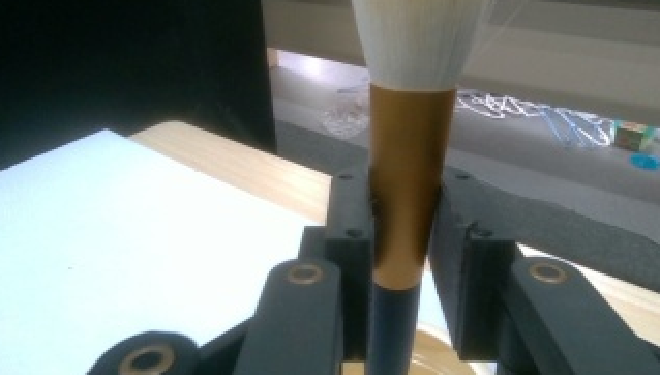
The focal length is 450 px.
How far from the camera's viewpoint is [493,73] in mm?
1509

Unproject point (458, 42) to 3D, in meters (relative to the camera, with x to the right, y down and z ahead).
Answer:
(0.023, -0.026, 0.079)

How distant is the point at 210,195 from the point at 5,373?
0.719 ft

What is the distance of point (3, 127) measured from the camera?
0.92m

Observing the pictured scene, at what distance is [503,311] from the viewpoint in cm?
7.5

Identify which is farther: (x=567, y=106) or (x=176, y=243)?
(x=567, y=106)

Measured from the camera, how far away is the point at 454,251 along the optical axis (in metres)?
0.08

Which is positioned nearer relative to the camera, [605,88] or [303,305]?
[303,305]

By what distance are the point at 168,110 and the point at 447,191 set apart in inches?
52.72

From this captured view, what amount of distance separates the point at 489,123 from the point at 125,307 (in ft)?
6.44

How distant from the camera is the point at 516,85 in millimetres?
1487

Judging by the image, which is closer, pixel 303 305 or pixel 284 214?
pixel 303 305

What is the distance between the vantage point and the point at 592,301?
63 mm

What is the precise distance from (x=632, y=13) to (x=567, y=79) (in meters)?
0.25

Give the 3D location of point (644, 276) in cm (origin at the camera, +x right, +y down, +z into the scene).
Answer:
(90.7, 25.7, 124.5)

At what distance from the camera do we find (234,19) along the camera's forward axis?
1.32 meters

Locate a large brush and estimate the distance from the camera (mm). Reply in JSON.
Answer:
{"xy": [406, 193], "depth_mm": 94}

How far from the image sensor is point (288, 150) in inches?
77.17
